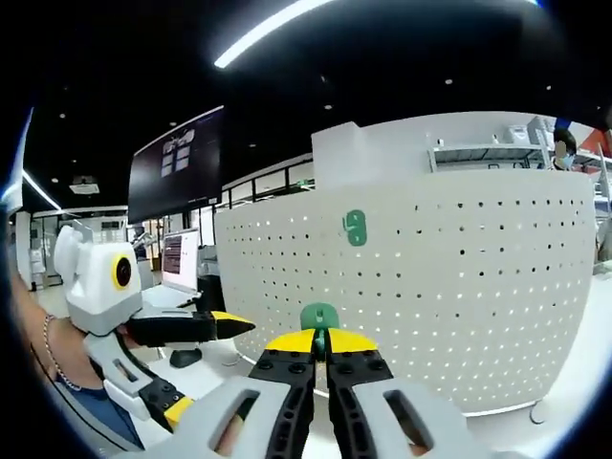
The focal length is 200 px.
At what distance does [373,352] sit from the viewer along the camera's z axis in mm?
76

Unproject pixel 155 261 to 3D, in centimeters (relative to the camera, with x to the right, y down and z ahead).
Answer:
(-363.3, 60.5, 340.9)

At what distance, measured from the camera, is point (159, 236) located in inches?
124.50

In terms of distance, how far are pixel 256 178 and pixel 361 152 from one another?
2.70 m

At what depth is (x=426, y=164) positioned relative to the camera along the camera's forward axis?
221.5cm

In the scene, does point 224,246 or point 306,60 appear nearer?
point 224,246

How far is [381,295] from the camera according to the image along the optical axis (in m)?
0.24

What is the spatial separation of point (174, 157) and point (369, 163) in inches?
99.03

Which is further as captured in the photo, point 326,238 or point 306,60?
point 306,60

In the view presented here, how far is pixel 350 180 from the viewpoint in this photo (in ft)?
8.93

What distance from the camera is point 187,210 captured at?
58.7 cm

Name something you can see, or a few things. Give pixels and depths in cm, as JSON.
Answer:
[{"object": "pegboard", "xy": [460, 297], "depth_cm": 18.4}, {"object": "dark wall screen", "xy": [178, 163], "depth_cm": 57.1}]

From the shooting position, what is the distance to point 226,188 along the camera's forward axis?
4868 millimetres

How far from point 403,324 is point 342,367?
0.20m

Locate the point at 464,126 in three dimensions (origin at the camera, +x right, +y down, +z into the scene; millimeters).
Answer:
(1899, -1401, 1831)

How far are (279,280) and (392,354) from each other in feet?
0.70

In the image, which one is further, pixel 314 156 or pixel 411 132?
pixel 314 156

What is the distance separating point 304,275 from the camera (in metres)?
0.30
